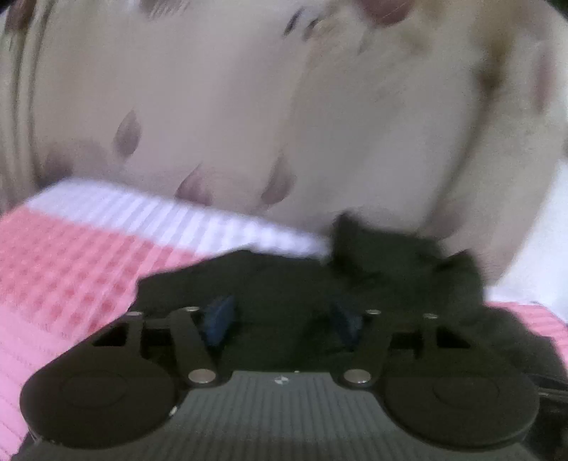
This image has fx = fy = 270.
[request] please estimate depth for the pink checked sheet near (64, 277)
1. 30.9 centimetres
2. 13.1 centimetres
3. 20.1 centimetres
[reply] 3. 20.1 centimetres
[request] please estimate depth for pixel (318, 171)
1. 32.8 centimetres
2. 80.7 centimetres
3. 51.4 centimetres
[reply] 1. 32.8 centimetres
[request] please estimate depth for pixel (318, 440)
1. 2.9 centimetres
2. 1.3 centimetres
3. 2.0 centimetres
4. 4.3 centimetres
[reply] 4. 4.3 centimetres
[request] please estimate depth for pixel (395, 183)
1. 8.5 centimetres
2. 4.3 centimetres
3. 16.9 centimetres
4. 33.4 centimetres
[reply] 4. 33.4 centimetres
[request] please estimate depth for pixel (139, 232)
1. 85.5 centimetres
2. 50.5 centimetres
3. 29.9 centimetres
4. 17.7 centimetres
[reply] 3. 29.9 centimetres
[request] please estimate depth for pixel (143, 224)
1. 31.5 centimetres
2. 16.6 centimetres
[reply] 1. 31.5 centimetres
